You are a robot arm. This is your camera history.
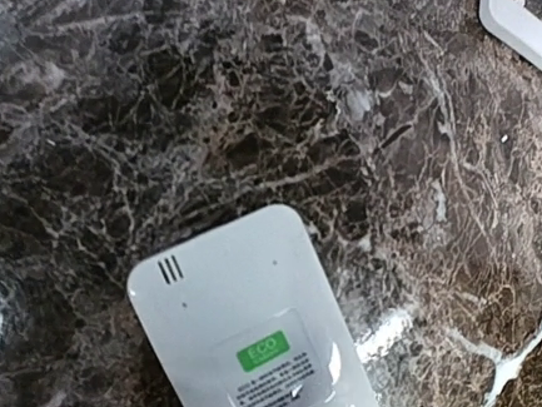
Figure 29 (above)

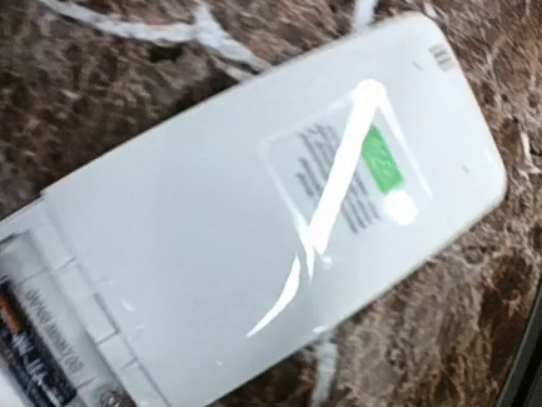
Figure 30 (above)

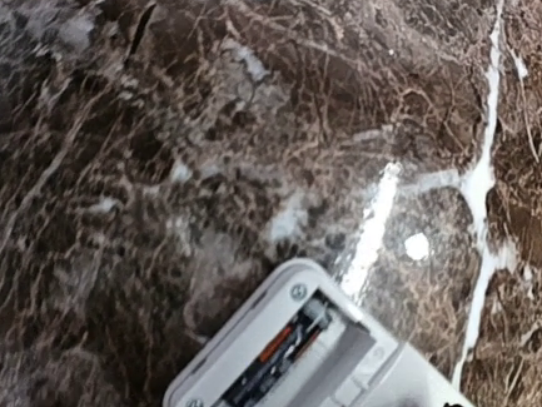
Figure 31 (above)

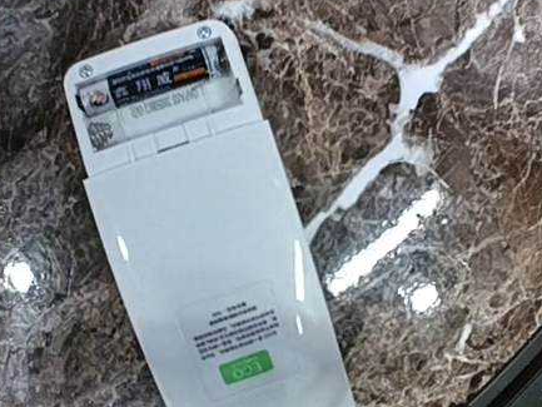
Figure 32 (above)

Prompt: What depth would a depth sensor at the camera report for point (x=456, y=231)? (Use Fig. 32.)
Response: 14.3 centimeters

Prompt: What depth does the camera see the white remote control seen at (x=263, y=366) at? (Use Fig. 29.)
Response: 11.7 centimeters

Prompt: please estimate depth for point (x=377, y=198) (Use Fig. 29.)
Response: 15.2 centimeters

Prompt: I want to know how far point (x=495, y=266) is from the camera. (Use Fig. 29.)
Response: 16.5 centimeters

